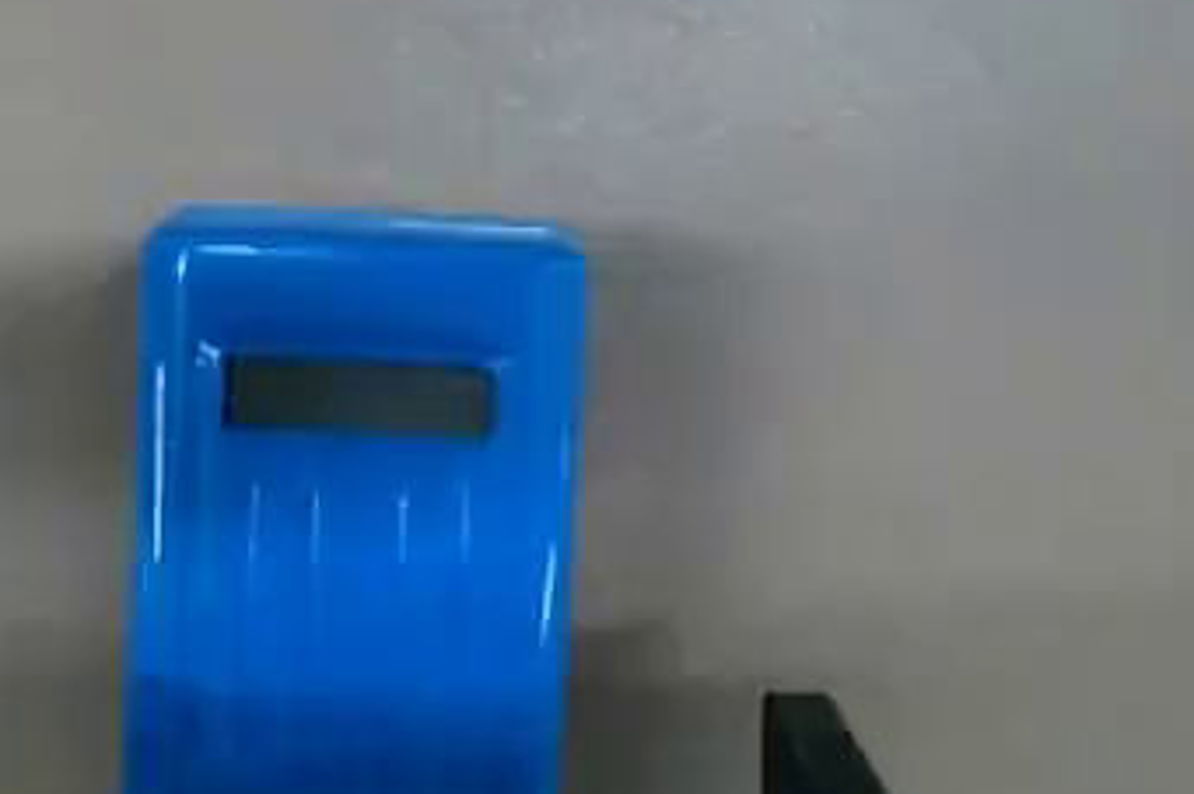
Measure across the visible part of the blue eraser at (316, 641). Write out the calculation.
Real size ≈ 4.9 cm
Edges: (131, 634), (564, 651)
Size in the image = √((564 - 131)² + (651 - 634)²) = 433 px
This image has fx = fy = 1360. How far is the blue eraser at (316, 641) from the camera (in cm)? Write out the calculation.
Depth = focal length × real size / size in the image = 1360 × 4.9 / 433 = 15.4 cm
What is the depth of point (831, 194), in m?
0.18
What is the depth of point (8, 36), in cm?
18.4
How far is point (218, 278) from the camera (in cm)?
14.9
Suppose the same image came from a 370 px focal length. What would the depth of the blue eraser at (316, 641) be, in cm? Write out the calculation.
Depth = focal length × real size / size in the image = 370 × 4.9 / 433 = 4.2 cm
